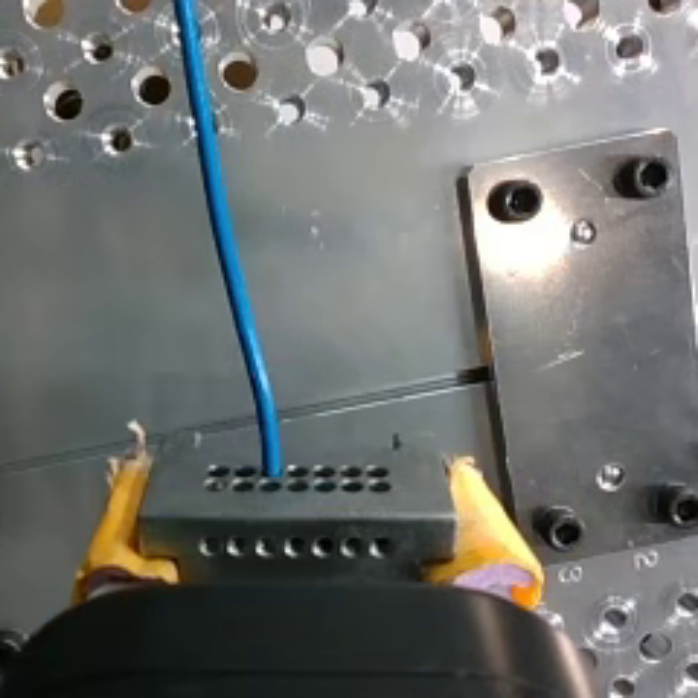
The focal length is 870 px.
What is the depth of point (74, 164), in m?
0.20
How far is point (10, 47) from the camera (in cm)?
19.5
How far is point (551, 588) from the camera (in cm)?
22.4
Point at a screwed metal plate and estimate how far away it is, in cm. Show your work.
Location: (591, 350)
Endpoints: (563, 149), (620, 547)
Apparent span = sqrt((620 - 563)^2 + (547 - 149)^2) = 402 px
Real span: about 9.7 cm
Depth = focal length * real span / apparent span = 870 * 9.7 / 402 = 21.0 cm
